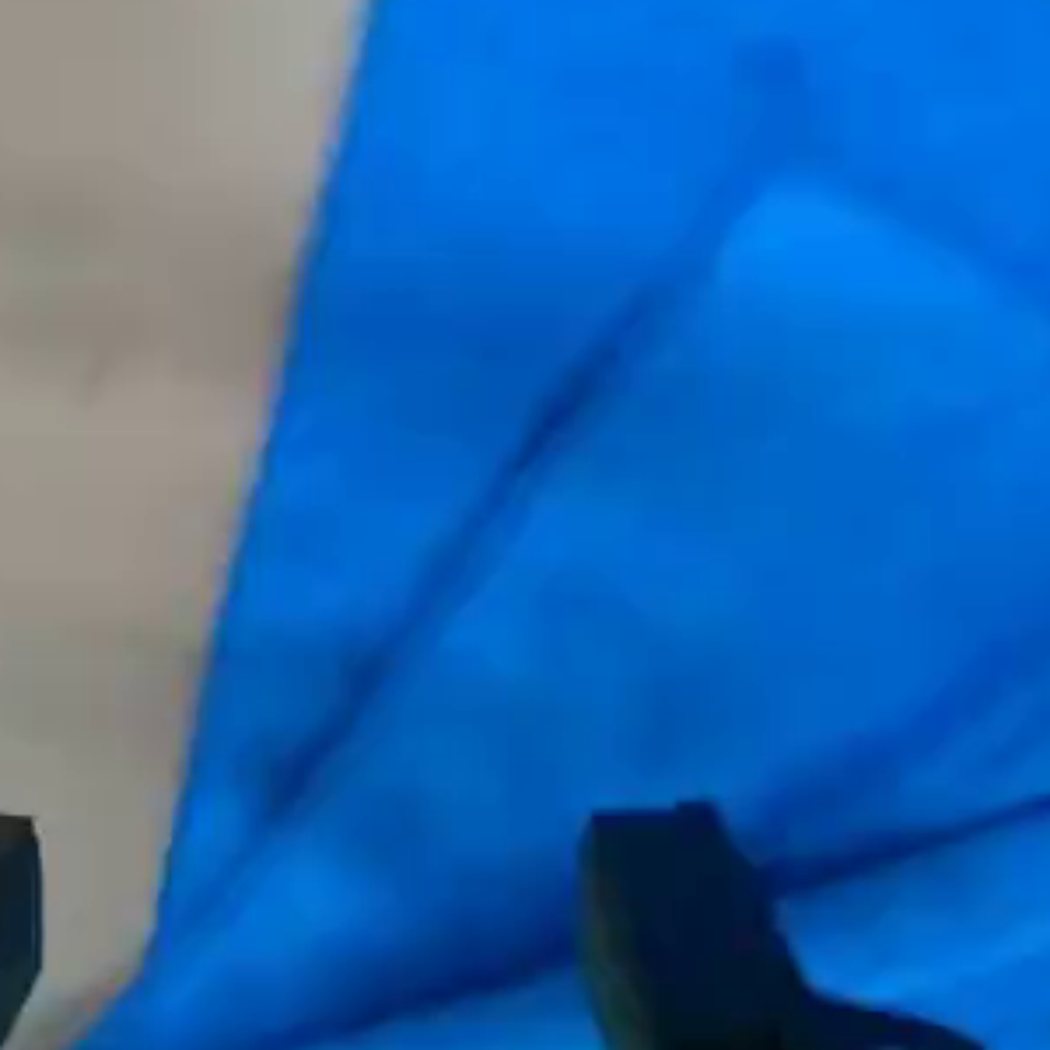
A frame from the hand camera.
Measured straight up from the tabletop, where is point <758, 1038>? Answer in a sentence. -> Relative to the tabletop, the height of point <758, 1038> is 17.2 cm.
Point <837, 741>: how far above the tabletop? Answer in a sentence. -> Point <837, 741> is 0.0 cm above the tabletop.
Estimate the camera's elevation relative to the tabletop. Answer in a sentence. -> The lens's height over the tabletop is 26.3 cm.
